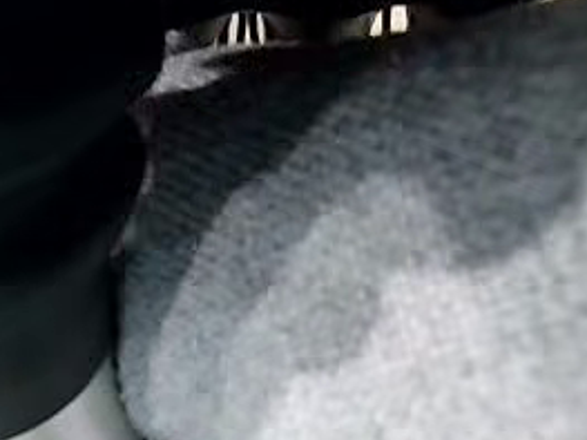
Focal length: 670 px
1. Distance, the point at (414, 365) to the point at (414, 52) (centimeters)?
3.1
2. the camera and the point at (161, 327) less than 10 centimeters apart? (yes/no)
Yes.
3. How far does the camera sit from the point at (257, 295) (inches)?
2.7
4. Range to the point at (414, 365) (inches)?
2.5
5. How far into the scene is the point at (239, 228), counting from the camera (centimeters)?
7.0
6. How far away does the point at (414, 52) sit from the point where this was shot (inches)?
2.7
